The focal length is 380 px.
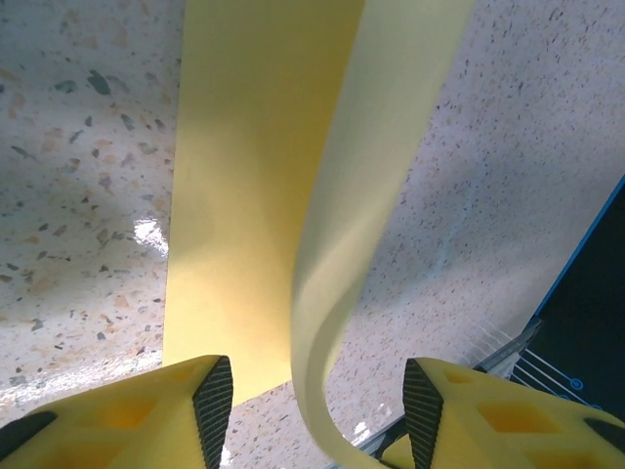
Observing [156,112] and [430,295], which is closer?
[156,112]

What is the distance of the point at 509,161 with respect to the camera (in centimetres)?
22.6

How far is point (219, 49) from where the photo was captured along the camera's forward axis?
0.088 meters

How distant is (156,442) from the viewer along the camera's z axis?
0.055m

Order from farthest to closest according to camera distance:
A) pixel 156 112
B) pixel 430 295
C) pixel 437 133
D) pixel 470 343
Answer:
pixel 470 343 → pixel 430 295 → pixel 437 133 → pixel 156 112

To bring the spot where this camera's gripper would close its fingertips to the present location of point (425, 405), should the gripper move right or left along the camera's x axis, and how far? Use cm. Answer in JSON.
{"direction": "right", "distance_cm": 2.2}

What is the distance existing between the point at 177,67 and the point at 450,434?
0.299ft

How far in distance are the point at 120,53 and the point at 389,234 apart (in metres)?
0.132

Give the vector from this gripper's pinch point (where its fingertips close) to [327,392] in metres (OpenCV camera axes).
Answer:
(0.008, 0.060, 0.132)

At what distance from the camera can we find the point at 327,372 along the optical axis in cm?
21.0

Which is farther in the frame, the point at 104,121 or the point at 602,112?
the point at 602,112

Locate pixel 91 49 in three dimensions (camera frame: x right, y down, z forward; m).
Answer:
(-0.043, -0.036, 0.073)

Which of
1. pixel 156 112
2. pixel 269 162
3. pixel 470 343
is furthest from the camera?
pixel 470 343

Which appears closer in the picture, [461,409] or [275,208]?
[461,409]

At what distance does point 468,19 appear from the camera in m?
0.138

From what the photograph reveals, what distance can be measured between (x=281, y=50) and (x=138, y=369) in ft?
0.349

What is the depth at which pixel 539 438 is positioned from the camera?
0.182 ft

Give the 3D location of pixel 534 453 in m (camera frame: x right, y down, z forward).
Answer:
(0.033, 0.032, 0.055)

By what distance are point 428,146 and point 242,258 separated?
9.3 cm

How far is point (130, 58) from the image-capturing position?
0.078 m

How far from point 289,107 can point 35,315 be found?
0.085 meters

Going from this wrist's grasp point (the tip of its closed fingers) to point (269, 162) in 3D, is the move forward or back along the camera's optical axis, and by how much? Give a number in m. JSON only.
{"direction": "forward", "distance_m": 0.021}

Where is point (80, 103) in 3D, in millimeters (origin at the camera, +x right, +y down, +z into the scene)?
(-47, -27, 76)

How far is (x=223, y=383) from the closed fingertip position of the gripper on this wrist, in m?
0.023

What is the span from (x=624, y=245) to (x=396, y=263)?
0.535 m

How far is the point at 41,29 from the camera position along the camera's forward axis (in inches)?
2.65

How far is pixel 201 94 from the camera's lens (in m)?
0.091
